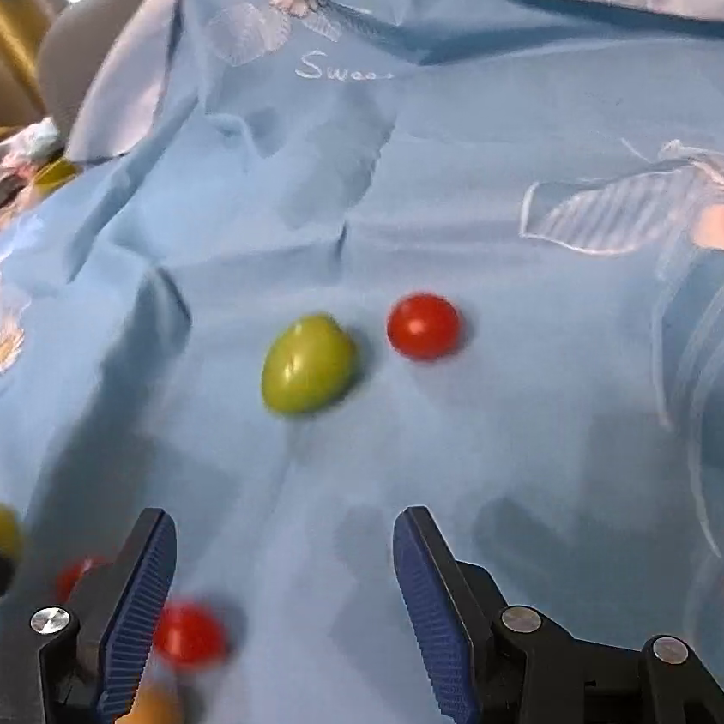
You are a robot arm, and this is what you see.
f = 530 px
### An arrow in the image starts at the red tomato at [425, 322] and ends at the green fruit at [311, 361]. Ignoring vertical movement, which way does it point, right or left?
left

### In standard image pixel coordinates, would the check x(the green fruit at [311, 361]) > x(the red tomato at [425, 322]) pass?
no

